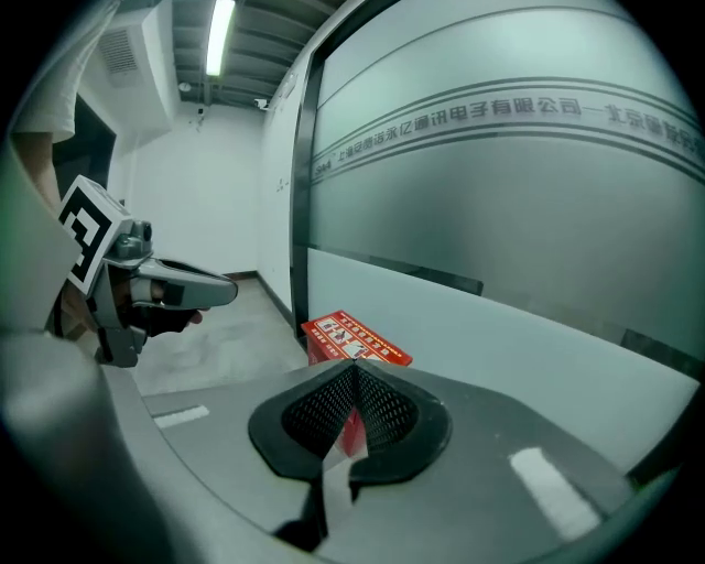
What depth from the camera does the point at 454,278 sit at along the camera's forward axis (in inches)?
17.44

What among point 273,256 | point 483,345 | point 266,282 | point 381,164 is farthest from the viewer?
point 266,282

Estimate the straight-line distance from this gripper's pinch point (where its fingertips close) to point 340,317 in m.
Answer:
0.559

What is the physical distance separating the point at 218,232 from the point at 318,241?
2468 millimetres

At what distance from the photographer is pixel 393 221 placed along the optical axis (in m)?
0.587

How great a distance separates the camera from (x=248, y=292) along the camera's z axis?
2.222m

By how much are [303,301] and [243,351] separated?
641 millimetres

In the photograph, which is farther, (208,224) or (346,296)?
(208,224)

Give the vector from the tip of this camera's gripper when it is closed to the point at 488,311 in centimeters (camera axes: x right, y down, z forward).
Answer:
(37.6, 4.2, 26.6)

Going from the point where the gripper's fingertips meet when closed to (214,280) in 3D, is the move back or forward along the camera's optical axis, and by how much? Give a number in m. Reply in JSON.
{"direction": "forward", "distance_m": 0.028}

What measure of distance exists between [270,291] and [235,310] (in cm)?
52.5

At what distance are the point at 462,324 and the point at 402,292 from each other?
232mm

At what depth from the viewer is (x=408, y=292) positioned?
57.7 centimetres

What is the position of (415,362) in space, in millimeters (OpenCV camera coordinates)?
(241, 332, 570)

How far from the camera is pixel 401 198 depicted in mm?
545

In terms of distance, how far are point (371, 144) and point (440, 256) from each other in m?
0.557

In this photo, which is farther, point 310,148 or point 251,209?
point 251,209

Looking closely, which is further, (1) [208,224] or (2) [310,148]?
(1) [208,224]

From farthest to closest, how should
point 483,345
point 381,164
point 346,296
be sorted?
point 346,296, point 381,164, point 483,345

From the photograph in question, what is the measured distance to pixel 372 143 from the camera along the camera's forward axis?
59.7cm

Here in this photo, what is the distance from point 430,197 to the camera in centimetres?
46.5

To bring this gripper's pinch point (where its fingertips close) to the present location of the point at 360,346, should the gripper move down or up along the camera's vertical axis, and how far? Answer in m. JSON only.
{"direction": "down", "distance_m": 0.168}

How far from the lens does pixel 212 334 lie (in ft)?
3.950

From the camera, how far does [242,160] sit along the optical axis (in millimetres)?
2230

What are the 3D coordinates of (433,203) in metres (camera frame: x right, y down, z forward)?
(0.249, -0.228, 0.460)

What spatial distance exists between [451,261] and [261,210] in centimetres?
251.1

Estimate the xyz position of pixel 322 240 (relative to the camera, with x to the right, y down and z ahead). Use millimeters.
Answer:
(-193, -224, 1007)
